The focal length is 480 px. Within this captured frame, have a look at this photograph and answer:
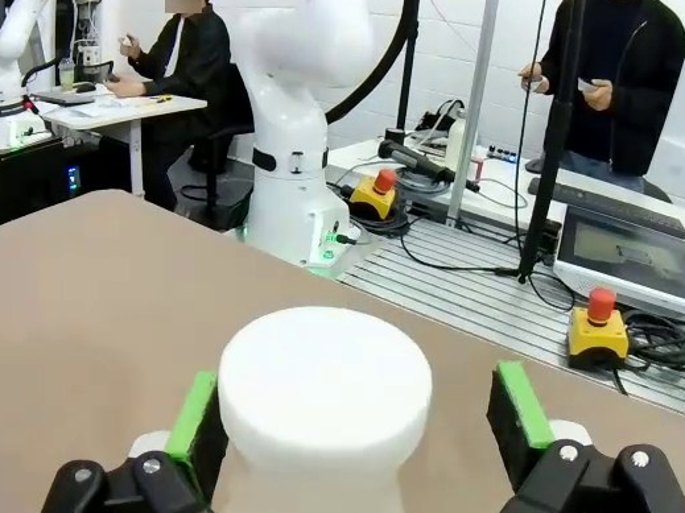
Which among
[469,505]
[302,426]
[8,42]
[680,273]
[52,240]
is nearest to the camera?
[302,426]

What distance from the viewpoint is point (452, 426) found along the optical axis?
317 mm

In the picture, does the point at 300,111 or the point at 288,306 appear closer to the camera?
the point at 288,306

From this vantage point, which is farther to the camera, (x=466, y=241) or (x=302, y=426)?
(x=466, y=241)

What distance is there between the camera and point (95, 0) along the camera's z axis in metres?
3.748

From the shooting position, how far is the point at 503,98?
2379 mm

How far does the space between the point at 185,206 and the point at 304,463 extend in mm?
2793

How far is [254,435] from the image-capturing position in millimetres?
94

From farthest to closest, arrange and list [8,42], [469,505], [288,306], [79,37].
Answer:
1. [79,37]
2. [8,42]
3. [288,306]
4. [469,505]

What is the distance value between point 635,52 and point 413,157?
0.769 meters

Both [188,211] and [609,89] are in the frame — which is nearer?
[609,89]

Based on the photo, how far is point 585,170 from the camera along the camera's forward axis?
1.375 metres

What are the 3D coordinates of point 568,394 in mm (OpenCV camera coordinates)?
(182, 113, 346)

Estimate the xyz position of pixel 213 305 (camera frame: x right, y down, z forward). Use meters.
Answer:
(-0.118, 0.045, 0.425)

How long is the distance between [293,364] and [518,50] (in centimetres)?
257.7

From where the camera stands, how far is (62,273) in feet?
1.454

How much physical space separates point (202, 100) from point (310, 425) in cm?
206.7

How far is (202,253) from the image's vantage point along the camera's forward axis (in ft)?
1.659

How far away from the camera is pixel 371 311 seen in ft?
1.444

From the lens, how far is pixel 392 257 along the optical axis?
841 millimetres

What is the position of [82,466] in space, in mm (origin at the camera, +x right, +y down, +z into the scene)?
(-65, 52, 99)

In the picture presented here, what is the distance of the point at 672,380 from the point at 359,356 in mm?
671

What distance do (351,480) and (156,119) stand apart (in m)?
2.302
